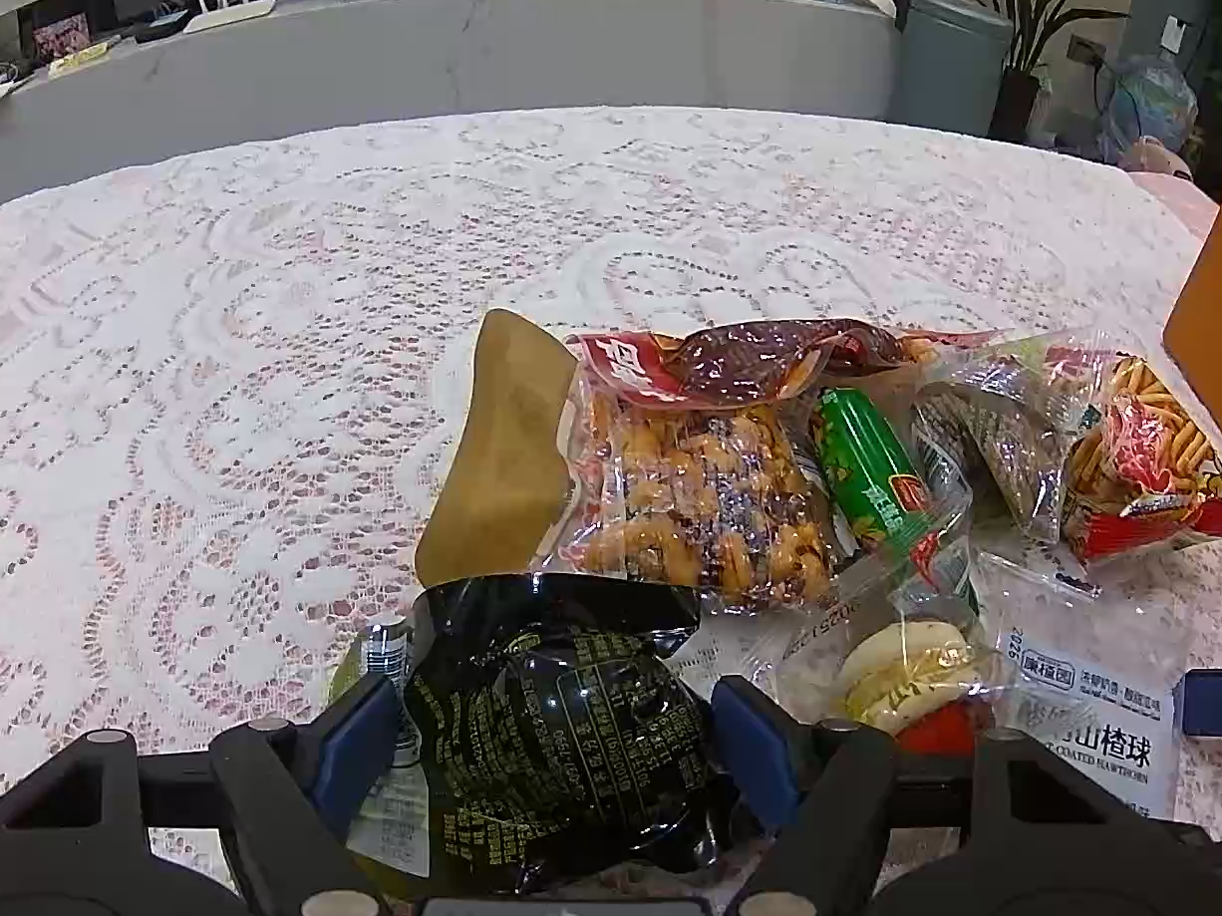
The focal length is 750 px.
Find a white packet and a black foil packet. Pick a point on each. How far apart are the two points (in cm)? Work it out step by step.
White packet: pixel (1097, 663), depth ≈ 16.6 cm
Black foil packet: pixel (566, 763), depth ≈ 13.0 cm
Difference in the image plane ≈ 14.9 cm
Depth difference = 16.6 − 13.0 = 3.6 cm
Straight-line distance = √(difference in the image plane² + depth difference²) = √(14.9² + 3.6²) = 15.3 cm
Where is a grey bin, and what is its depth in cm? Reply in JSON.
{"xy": [954, 42], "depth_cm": 116.9}
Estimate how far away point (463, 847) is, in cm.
13.1
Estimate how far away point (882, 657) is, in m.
0.146
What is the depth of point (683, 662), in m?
0.171
